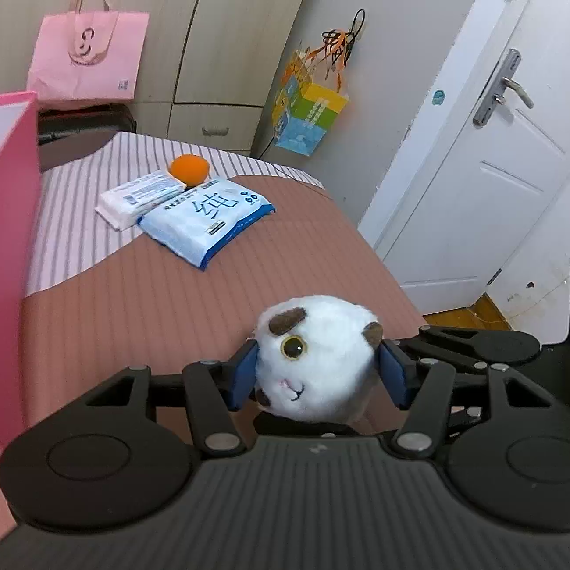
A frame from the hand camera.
Which way would a fan aimed from the white tissue pack seen at 194,224 at the plush toy seen at 316,372 push the air, left or right as seen by the camera?
A) left
B) right

B) right

With x increasing rightward, is the step dx from the pink tote bag seen at 87,56 to the image centre positive?
A) no
B) yes

B) yes

Scanning the image column by column from left to right, which do you reach first, the plush toy seen at 316,372 or the white tissue pack seen at 194,224?
A) the plush toy
B) the white tissue pack

B) the white tissue pack

Assuming they are the same real size, which would fill more of this camera's frame, the plush toy seen at 316,372 or the white tissue pack seen at 194,224?
A) the white tissue pack
B) the plush toy

B) the plush toy

